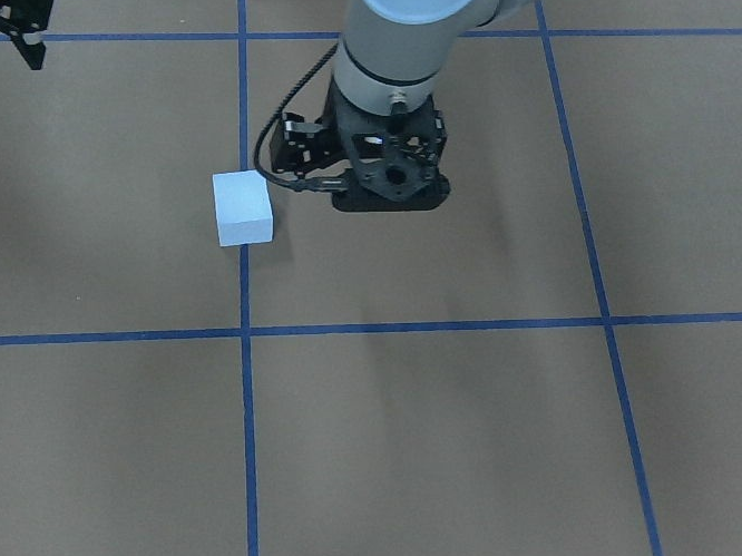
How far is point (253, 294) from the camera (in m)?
0.850
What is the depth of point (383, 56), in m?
0.500
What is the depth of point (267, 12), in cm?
101.2
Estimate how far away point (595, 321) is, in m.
0.858
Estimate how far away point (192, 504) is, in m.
0.760
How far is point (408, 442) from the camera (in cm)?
79.1
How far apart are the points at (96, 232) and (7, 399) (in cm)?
20.4
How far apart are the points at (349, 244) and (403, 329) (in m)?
0.115
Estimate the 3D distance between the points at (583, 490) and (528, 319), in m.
0.185
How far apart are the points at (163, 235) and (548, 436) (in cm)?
47.2
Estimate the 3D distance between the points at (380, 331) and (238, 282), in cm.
16.5
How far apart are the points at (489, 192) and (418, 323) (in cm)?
19.2
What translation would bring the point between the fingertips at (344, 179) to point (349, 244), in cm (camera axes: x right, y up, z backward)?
1.4, -6.3, -14.7
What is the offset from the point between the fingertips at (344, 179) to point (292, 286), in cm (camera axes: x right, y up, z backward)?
-5.1, -11.0, -12.0
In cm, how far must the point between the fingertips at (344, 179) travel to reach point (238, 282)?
19.4
